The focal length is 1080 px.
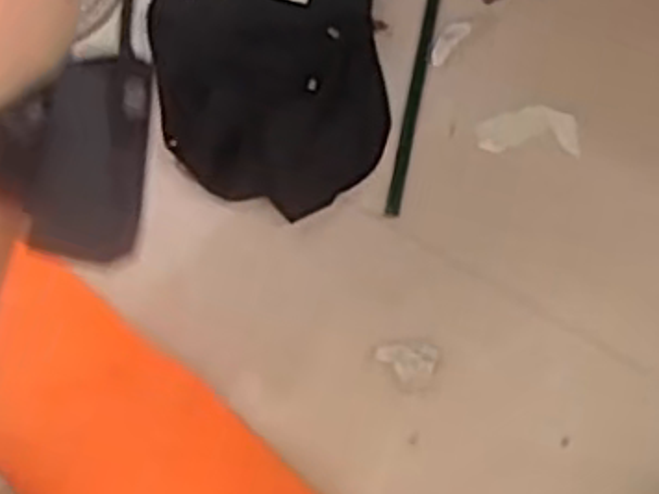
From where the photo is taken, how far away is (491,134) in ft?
1.903

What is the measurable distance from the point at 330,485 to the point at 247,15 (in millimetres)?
256

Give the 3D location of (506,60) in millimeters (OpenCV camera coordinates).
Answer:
(98, -104, 589)

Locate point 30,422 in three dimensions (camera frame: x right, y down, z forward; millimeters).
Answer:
(-128, 77, 513)

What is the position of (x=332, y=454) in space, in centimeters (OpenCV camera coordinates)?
(0.3, 10.3, 55.2)

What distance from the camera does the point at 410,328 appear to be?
563 mm

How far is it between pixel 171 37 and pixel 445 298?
0.686 ft

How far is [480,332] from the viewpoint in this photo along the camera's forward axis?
1.829 ft

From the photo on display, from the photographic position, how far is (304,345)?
0.571 meters

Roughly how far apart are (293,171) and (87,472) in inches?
6.89

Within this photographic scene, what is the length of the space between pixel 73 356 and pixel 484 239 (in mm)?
207

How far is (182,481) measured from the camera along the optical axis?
506 mm

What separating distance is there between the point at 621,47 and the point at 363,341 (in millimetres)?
215

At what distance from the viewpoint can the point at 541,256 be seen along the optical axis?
564 millimetres

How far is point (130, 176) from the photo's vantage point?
15.28 inches

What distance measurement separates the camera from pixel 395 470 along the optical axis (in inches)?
21.41

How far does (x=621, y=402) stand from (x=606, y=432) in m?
0.017

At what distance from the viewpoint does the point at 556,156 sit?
22.63 inches
